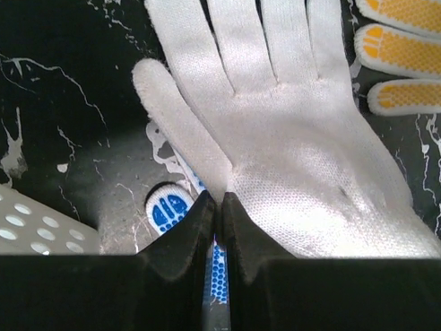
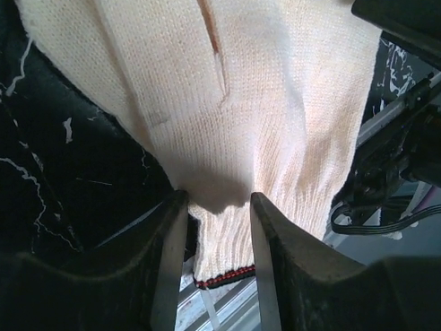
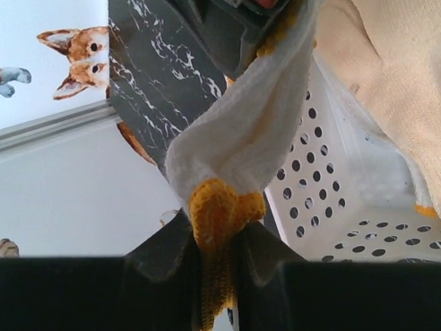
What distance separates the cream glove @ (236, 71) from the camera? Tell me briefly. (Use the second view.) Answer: The camera is 12.6 cm from the cream glove @ (236, 71).
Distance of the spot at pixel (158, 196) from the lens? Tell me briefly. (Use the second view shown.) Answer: Close to 15.2 cm.
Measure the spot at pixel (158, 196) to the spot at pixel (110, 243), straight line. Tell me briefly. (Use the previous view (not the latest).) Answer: Around 6.2 cm, point to point.
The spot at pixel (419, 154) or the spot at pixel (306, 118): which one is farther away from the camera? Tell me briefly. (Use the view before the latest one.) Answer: My answer is the spot at pixel (419, 154).
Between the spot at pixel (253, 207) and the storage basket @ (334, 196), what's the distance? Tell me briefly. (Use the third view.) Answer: About 17.6 cm apart.
